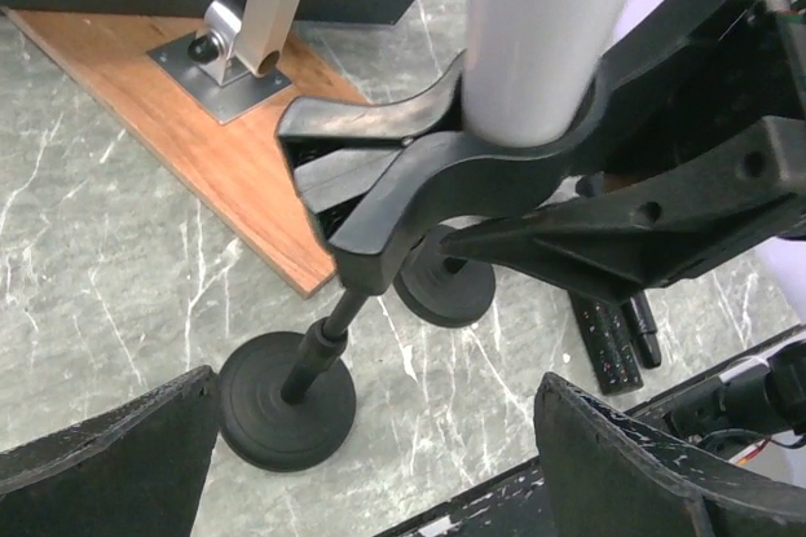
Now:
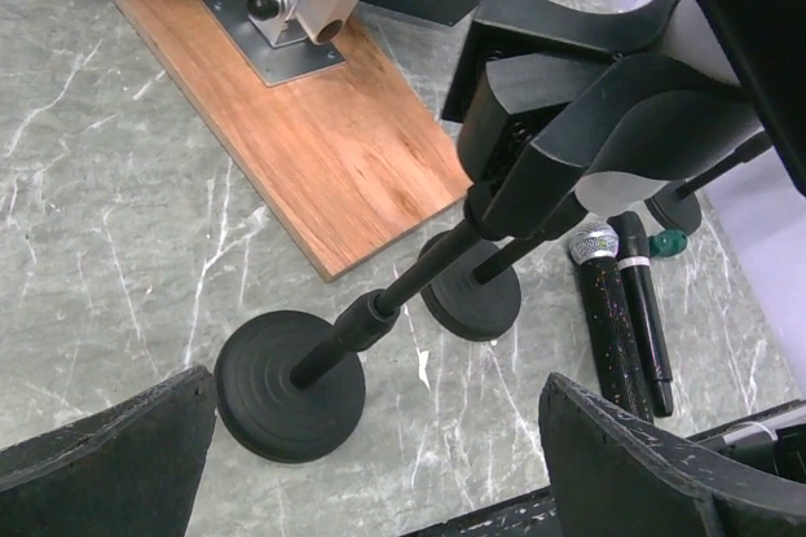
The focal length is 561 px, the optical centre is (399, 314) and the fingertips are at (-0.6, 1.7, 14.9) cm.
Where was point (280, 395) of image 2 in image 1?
[273, 413]
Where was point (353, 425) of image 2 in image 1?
[348, 427]
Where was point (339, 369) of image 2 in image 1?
[325, 379]
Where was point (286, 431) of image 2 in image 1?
[285, 444]
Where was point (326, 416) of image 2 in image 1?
[320, 423]
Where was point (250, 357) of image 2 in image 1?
[242, 383]
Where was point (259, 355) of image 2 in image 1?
[250, 379]
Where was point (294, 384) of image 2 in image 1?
[285, 401]
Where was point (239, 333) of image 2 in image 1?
[230, 361]
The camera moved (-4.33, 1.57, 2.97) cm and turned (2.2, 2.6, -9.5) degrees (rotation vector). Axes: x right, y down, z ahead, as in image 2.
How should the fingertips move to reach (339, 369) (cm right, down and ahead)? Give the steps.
Match in image 1: (325, 379)
Lens distortion: small
Without the rotation = (325, 379) rotated by (-2.2, -2.6, 9.5) degrees = (287, 386)
Shift in x = 287 - 339 = -52 px
Pixels from centre = 287 - 399 = -112 px
Depth = (focal length × move right - pixels from centre × move ahead) / shift = (561 × (-4.33) - (-112) × 2.97) / (-52) = (-2429.13 - (-332.64)) / (-52) = -2096.49 / (-52) = 40.3 cm
Right of the camera = (x - centre x) × depth / focal length = (339 - 399) × 40.3 / 561 = -4.3 cm
Down from the camera = (y - centre y) × depth / focal length = (369 - 314) × 40.3 / 561 = 4.0 cm
From the fingertips = (right, down, depth) - fingertips = (-4.3, 4.0, 40.3) - (-0.6, 1.7, 14.9) = (-3.7, 2.3, 25.4) cm
Between the fingers? no
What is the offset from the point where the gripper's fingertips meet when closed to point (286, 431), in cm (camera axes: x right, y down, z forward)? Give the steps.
Match in image 1: (285, 444)
Lens distortion: small
Without the rotation = (285, 444) rotated by (-2.2, -2.6, 9.5) degrees = (235, 445)
Shift in x = 235 - 286 = -51 px
Pixels from centre = 235 - 399 = -164 px
Depth = (focal length × move right - pixels from centre × move ahead) / shift = (561 × (-4.33) - (-164) × 2.97) / (-51) = (-2429.13 - (-487.08)) / (-51) = -1942.05 / (-51) = 38.1 cm
Right of the camera = (x - centre x) × depth / focal length = (286 - 399) × 38.1 / 561 = -7.7 cm
Down from the camera = (y - centre y) × depth / focal length = (431 - 314) × 38.1 / 561 = 7.9 cm
From the fingertips = (right, down, depth) - fingertips = (-7.7, 7.9, 38.1) - (-0.6, 1.7, 14.9) = (-7.1, 6.2, 23.2) cm
Between the fingers? no
